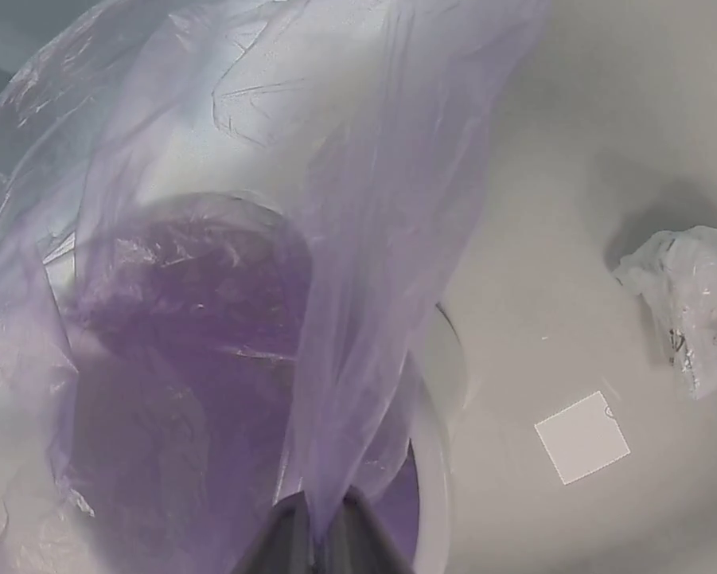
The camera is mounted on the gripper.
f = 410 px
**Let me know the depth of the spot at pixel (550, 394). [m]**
About 0.318m.

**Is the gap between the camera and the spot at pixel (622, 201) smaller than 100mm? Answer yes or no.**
No.

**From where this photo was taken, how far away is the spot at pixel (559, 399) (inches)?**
About 12.4in.

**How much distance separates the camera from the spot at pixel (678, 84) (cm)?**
About 27.5cm.

